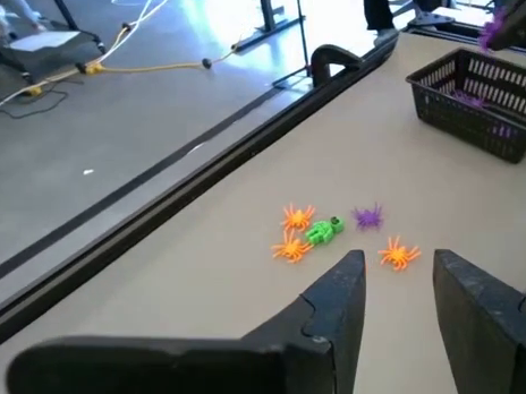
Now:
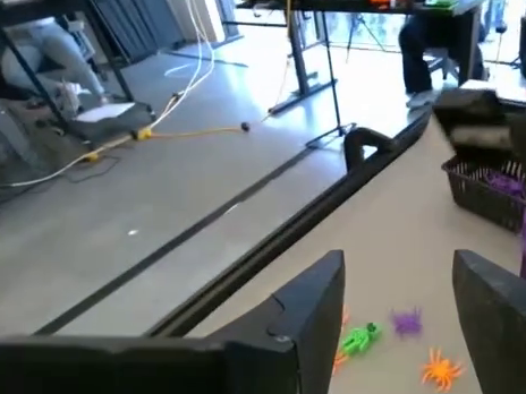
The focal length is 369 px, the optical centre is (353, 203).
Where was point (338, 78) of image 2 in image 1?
[306, 15]
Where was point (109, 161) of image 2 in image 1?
[54, 96]
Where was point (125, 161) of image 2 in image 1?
[73, 96]
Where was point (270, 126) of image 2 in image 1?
[233, 63]
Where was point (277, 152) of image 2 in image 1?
[241, 91]
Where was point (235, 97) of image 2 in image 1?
[194, 31]
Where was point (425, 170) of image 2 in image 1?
[391, 88]
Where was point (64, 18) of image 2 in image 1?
out of view
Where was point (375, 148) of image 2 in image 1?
[342, 66]
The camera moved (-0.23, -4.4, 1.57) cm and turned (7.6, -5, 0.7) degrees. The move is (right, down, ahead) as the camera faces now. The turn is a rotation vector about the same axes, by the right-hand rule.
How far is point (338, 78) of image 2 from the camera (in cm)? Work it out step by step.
In image 1: (306, 15)
Lens distortion: small
With the camera's turn undone = (306, 15) rotated by (-7.6, 5, -0.7) degrees = (338, 75)
Parallax in y = 75 - 78 = -3 px, too small to triangulate
Depth: about 313.7 cm
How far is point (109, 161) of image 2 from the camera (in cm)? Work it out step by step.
In image 1: (54, 96)
Lens distortion: small
With the camera's turn undone = (54, 96) rotated by (-7.6, 5, -0.7) degrees = (110, 155)
Parallax in y = 155 - 161 = -6 px, too small to triangulate
Depth: about 244.0 cm
